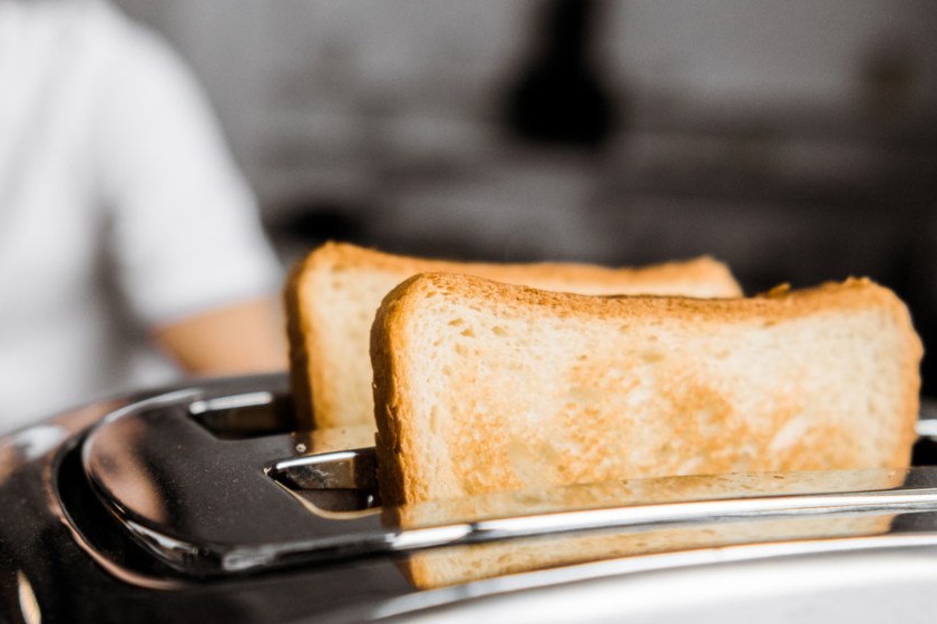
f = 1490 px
Operator: Quick one: depth of the toast slice @ <633, 387>? Tell me briefly.
Robot: 28.1 centimetres.
